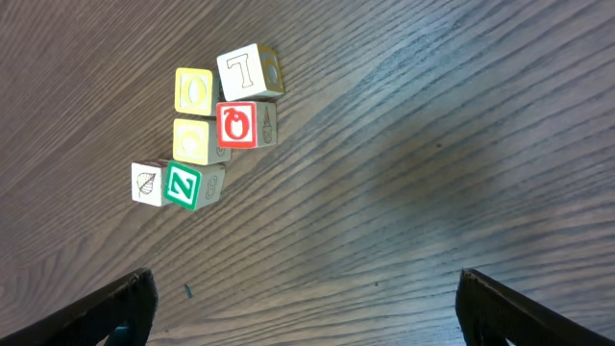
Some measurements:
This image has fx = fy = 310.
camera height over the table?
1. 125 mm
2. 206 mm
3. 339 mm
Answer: 2. 206 mm
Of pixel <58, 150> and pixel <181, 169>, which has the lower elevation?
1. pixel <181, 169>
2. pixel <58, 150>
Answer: 2. pixel <58, 150>
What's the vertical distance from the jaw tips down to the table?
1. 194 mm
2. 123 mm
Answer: 2. 123 mm
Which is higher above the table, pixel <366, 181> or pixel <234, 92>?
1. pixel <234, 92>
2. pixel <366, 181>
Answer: 1. pixel <234, 92>
